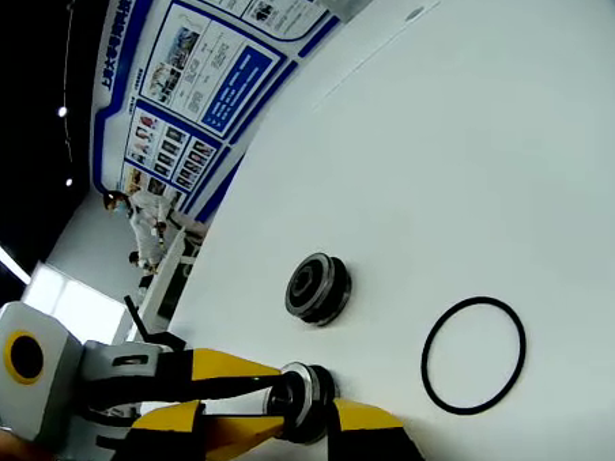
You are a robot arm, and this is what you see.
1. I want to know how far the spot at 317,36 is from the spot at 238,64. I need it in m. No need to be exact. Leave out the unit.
0.7
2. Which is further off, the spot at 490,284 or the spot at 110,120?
spot at 110,120
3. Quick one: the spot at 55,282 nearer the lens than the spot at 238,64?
no
